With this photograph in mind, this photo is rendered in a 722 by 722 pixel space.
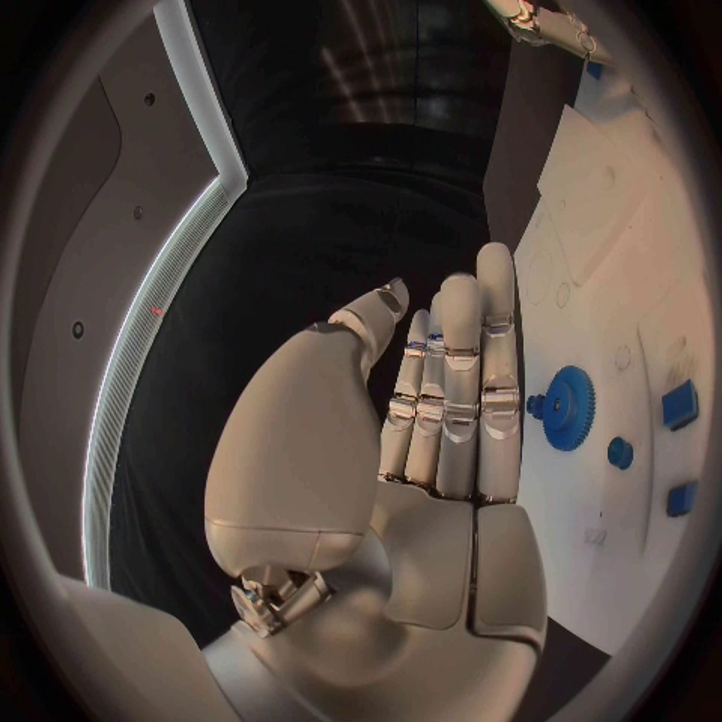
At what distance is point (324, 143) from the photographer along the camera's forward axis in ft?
2.928

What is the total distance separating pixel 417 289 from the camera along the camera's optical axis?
68.0 cm

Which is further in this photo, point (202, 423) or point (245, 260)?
point (245, 260)

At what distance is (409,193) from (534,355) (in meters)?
0.899

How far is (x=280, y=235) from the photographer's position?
34.02 inches

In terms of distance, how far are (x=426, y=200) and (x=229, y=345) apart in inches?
39.36

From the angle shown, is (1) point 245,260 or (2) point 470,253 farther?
(1) point 245,260

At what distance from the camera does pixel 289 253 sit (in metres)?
0.815

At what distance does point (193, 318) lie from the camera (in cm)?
80.5

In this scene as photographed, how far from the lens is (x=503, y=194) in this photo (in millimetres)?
351

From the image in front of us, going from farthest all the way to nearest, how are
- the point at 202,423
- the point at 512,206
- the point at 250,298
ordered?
the point at 250,298, the point at 202,423, the point at 512,206

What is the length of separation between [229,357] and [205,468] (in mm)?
357

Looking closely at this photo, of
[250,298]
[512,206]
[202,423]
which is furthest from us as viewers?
[250,298]

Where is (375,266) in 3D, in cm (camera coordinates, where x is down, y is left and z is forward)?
(-28.4, -4.1, 72.8)

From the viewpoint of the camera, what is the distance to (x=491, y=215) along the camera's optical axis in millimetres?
441

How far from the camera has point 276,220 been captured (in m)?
0.910

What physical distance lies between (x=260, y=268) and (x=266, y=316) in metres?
0.232

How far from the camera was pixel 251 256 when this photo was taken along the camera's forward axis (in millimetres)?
855

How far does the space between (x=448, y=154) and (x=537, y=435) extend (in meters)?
1.089

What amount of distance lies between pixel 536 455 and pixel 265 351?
763mm

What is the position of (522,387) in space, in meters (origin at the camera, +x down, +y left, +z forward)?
(0.027, -0.213, 0.226)

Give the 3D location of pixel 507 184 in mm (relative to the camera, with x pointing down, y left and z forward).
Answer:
(-319, -320, 323)

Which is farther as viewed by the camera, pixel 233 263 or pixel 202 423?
pixel 233 263
